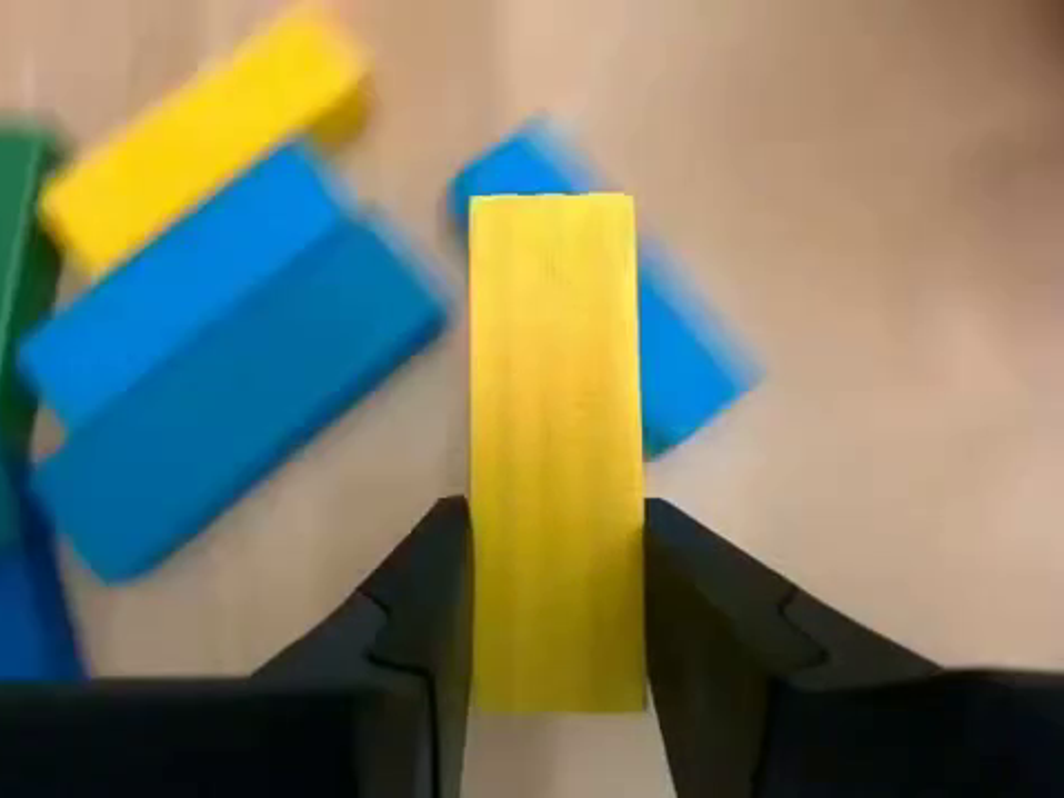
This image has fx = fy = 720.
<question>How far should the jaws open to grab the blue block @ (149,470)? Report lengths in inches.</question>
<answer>Best guess: 1.2 inches.</answer>
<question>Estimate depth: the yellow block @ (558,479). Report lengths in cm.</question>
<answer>Somewhere near 9.5 centimetres.</answer>
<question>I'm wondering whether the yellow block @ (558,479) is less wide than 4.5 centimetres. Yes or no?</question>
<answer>Yes.</answer>
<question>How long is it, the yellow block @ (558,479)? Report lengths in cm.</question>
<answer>I'd guess 6.7 centimetres.</answer>
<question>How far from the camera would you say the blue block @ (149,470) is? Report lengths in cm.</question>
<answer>Maybe 14.6 centimetres.</answer>
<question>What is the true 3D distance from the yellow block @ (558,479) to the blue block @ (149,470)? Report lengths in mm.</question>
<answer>Somewhere around 93 millimetres.</answer>
